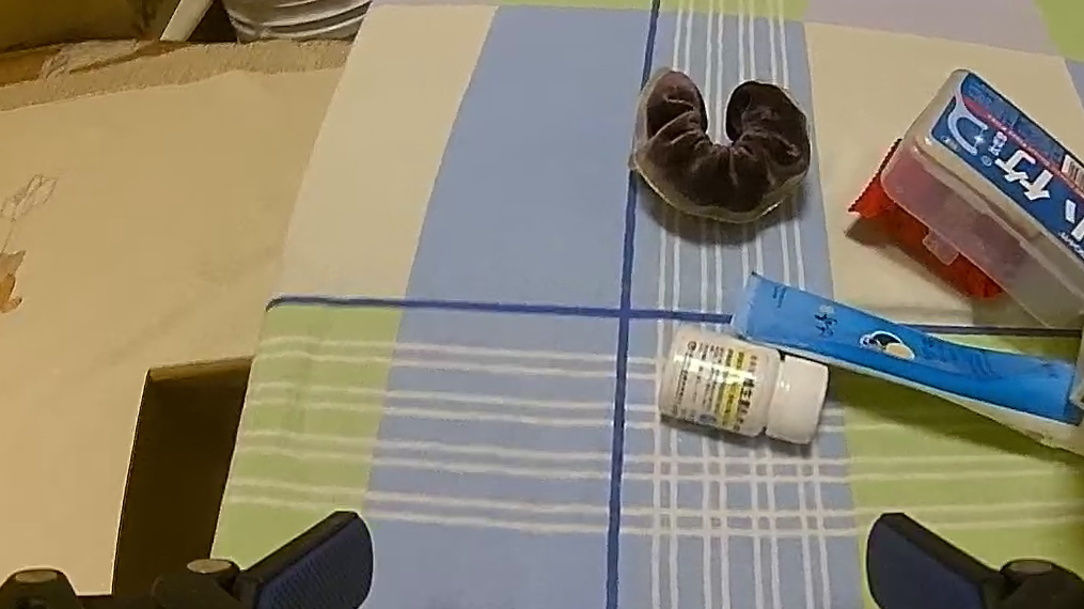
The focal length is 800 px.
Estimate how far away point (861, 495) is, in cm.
23.0
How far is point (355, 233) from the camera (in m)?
0.28
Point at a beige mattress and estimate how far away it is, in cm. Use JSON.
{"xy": [21, 249], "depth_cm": 62.8}
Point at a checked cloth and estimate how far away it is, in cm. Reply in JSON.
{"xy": [534, 249], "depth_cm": 27.8}
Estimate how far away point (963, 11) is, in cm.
37.1
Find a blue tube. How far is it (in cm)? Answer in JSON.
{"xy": [908, 361], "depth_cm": 23.2}
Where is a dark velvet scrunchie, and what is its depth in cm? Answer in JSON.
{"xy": [723, 155], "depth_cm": 25.8}
